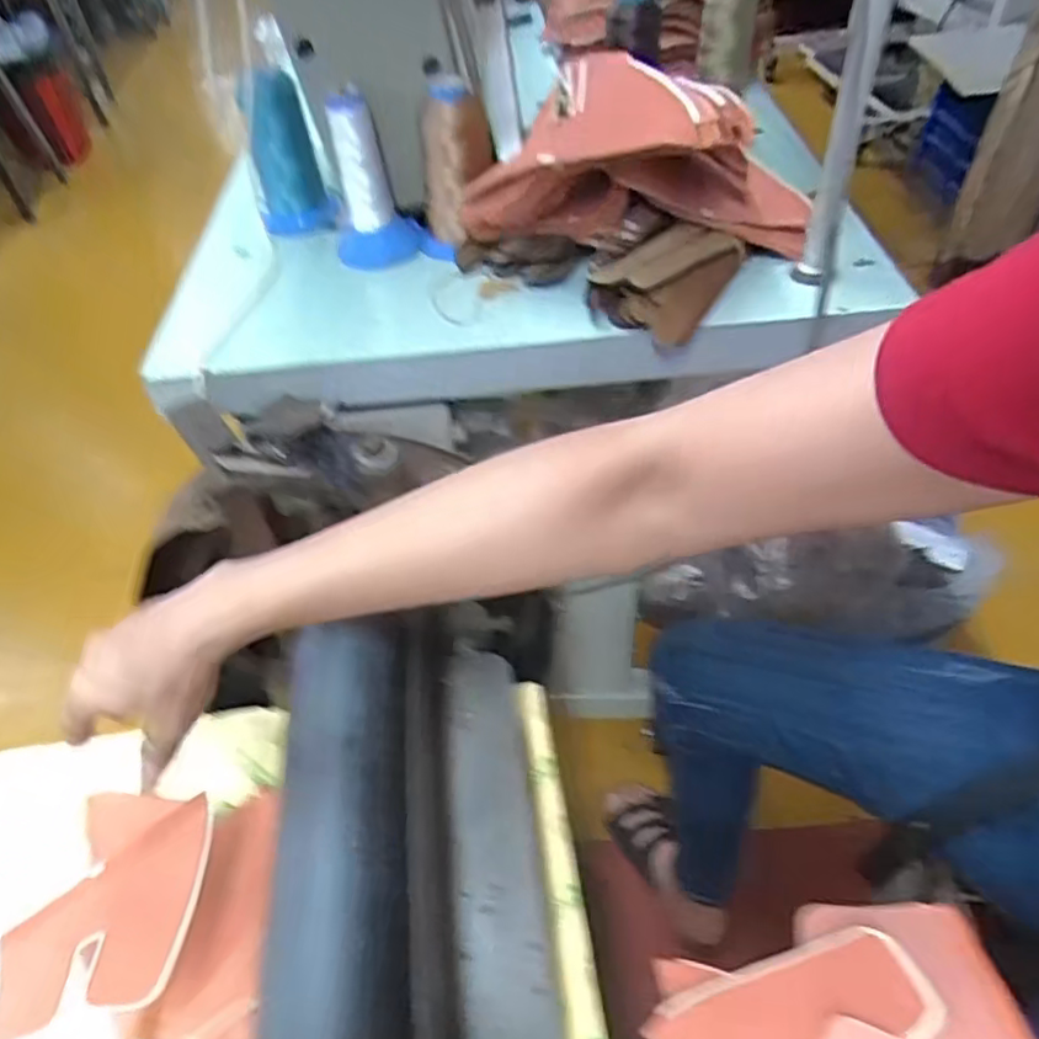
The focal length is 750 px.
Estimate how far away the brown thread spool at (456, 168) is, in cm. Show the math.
Opposite edges: (445, 74), (457, 251)
Real size ~ 14.1 cm
Size in the image = sqrt((457 - 445)**2 + (251 - 74)**2) = 177 px
Depth = focal length * real size / size in the image = 750 * 14.1 / 177 = 59.7 cm
